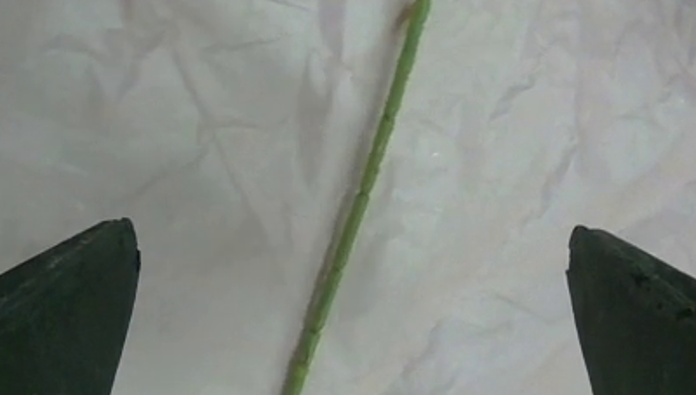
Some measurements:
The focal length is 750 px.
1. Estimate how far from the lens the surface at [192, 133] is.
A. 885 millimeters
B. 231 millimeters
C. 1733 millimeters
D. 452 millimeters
B.
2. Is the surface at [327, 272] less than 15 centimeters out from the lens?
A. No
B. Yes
A.
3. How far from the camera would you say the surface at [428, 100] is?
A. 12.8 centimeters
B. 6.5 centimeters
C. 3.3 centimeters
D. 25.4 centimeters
D.
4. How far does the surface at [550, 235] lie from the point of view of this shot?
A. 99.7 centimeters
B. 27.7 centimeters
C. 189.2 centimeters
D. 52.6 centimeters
B.
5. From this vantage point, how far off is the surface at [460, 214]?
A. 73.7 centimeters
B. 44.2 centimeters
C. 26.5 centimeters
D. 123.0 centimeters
C.
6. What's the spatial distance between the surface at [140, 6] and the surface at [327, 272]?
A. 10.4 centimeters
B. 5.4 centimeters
A.
